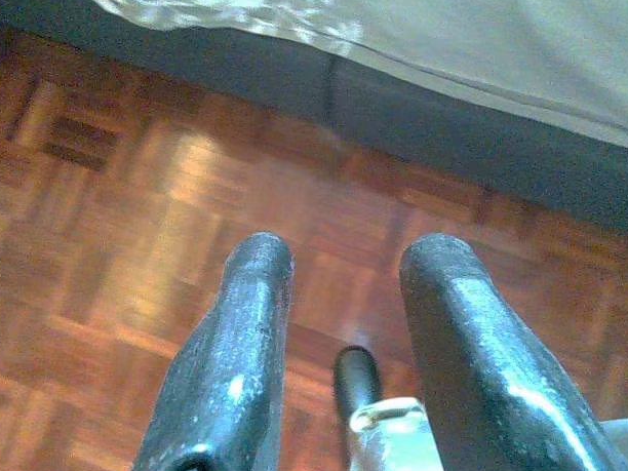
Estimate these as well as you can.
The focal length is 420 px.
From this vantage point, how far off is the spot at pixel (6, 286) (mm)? I'd estimate 704 mm.
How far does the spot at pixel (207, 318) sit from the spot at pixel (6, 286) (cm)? About 81.9 cm, straight-line.
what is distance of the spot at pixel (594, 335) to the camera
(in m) I'd estimate 0.651 m.
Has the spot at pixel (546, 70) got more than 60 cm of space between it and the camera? nope
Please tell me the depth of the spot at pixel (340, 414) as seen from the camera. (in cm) The depth is 61.3 cm.
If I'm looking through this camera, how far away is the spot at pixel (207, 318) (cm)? 6.9 cm from the camera.
